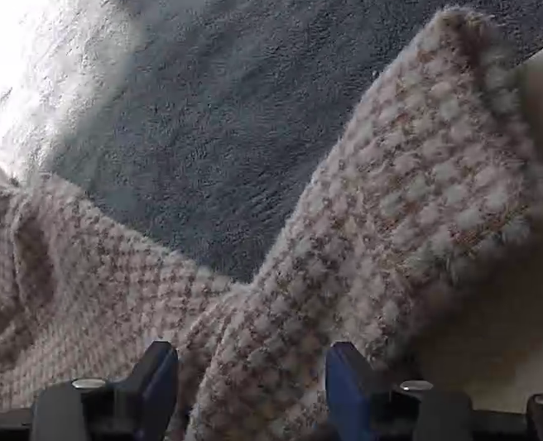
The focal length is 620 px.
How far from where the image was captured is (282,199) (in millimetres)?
317

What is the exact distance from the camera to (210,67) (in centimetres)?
37.2

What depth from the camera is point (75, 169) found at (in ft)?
1.457

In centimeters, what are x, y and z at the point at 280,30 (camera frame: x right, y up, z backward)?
(0.5, 10.8, -34.2)

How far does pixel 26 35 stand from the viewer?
557mm

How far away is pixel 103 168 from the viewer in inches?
16.60

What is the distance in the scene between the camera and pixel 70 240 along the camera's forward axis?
399 mm

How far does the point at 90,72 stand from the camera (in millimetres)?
460

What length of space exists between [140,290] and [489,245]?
0.222 meters

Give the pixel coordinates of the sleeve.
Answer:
(387, 232)

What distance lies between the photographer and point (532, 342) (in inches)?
7.10

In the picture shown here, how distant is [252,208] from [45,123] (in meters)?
0.251

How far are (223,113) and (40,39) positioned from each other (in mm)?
277

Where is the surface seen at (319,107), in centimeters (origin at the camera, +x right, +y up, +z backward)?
(2.5, 5.8, -31.4)

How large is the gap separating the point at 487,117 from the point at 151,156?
24.8 cm
